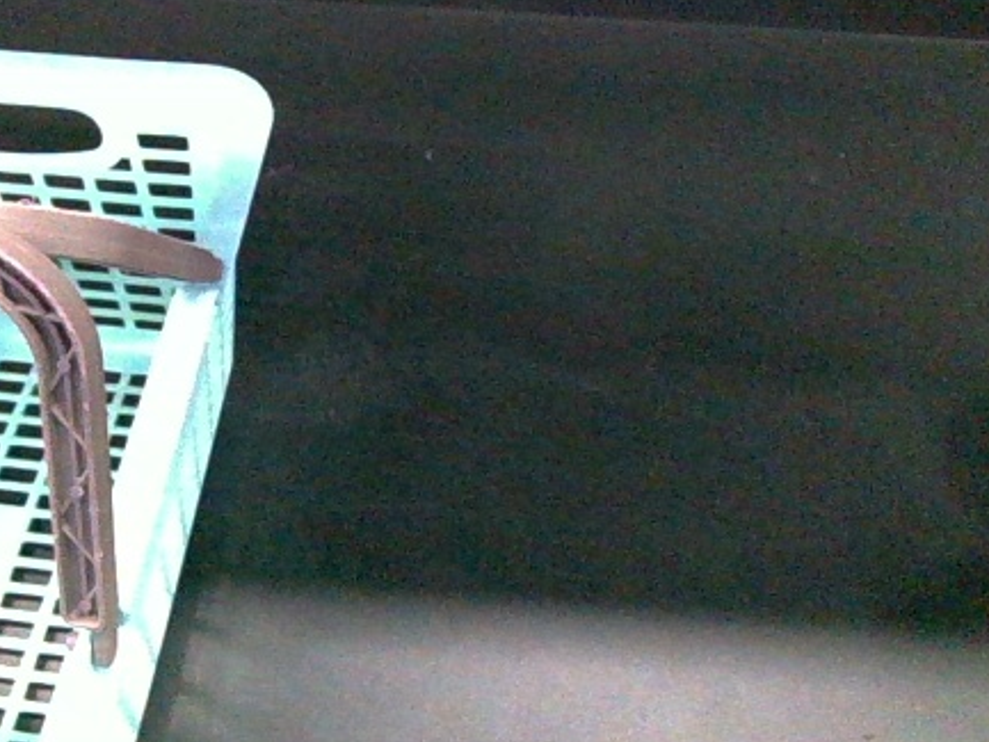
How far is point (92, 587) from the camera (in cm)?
24.7
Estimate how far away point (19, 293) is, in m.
0.218
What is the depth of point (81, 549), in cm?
24.3
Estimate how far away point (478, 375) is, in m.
0.563
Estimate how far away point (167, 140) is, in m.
0.440
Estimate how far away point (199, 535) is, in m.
0.459
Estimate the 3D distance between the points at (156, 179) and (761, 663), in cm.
39.9
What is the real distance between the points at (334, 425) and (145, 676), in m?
0.170
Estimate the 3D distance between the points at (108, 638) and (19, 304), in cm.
10.5
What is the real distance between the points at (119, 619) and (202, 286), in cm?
12.1
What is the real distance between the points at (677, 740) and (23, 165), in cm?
44.1
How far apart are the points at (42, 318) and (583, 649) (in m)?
0.349
